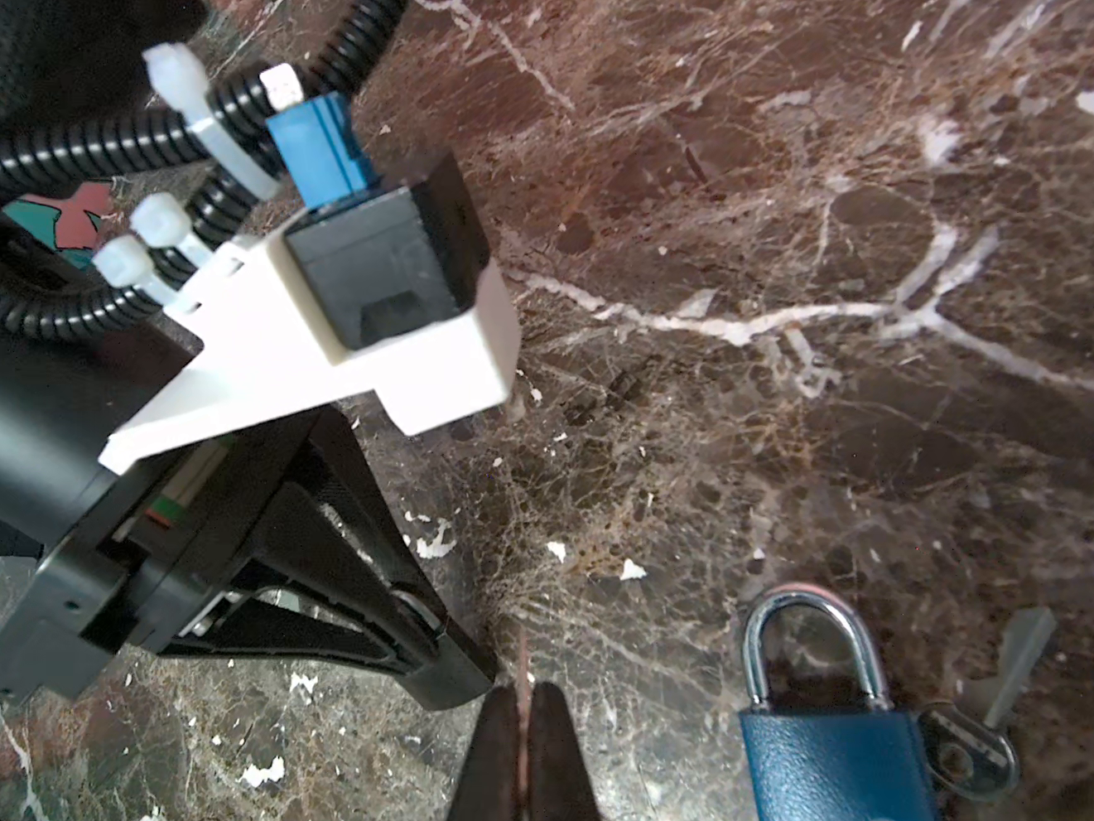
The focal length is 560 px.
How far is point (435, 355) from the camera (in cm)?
10.5
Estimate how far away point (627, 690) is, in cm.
17.0
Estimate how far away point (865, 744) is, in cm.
12.4
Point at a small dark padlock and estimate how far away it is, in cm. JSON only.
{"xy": [846, 807], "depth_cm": 12.3}
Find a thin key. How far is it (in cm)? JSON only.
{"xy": [990, 697], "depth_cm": 12.4}
